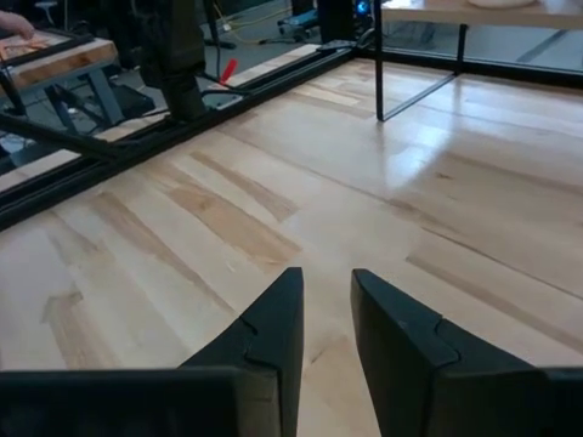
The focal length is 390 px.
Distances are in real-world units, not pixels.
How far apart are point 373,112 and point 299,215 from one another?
24.8 cm

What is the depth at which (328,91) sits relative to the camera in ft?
2.20

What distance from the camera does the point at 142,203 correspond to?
0.49m

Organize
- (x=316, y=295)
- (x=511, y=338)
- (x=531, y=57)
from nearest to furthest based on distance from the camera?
(x=511, y=338), (x=316, y=295), (x=531, y=57)

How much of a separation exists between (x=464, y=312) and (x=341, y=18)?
3.45 metres

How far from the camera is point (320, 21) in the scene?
341.9 cm

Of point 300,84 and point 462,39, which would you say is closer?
point 462,39

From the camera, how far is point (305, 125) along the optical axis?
0.58m

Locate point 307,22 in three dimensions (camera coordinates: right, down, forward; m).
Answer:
(0.170, -2.009, 4.020)

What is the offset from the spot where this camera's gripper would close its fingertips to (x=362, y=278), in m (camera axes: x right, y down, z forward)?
(0.005, -0.002, -0.008)

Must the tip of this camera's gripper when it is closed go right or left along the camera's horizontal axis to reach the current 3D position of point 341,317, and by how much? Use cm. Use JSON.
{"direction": "right", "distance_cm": 2.6}

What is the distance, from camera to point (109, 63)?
147.1 centimetres

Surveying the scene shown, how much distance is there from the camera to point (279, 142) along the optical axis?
55.0cm

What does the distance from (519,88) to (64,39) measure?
1.63 m

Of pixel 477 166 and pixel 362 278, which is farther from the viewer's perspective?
pixel 477 166

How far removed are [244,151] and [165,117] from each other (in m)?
0.18

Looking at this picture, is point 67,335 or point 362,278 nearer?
point 362,278

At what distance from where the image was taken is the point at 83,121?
7.911 ft

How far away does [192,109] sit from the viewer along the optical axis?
0.61m

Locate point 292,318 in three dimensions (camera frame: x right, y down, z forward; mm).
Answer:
(0, 19, 75)

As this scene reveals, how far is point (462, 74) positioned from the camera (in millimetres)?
627

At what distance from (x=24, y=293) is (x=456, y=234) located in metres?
0.42

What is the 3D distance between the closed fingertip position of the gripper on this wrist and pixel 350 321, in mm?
202

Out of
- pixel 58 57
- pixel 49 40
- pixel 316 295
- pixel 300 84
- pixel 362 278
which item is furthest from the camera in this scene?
pixel 49 40

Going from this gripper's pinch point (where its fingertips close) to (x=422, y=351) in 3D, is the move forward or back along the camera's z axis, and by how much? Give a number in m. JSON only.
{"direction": "back", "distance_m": 0.044}

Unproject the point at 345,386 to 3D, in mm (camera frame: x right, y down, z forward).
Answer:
(35, 110, 258)

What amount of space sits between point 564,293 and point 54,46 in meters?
1.72
